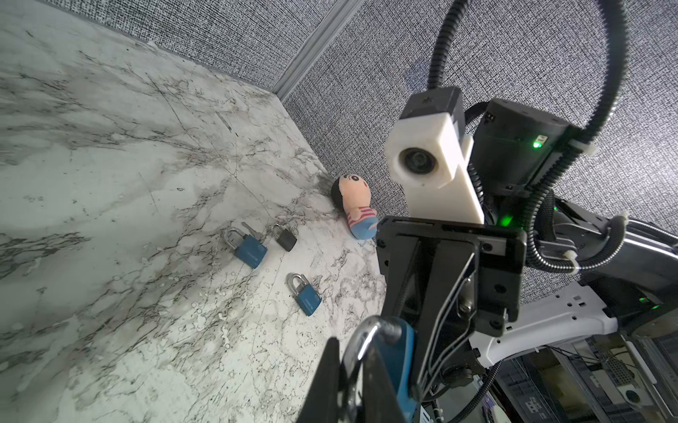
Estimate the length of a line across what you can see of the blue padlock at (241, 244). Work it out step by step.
Physical size ~ 6.4 cm
Edge pixels: (224, 231), (262, 259)
Size in the image = sqrt((262 - 224)**2 + (259 - 231)**2) = 47 px
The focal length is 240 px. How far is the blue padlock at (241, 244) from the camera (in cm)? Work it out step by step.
Depth = focal length * physical size / size in the image = 240 * 6.4 / 47 = 32.7 cm
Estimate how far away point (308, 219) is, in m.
0.510
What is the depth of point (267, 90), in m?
0.755
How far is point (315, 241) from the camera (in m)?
0.488
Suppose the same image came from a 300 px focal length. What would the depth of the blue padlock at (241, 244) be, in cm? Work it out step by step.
Depth = focal length * physical size / size in the image = 300 * 6.4 / 47 = 40.9 cm
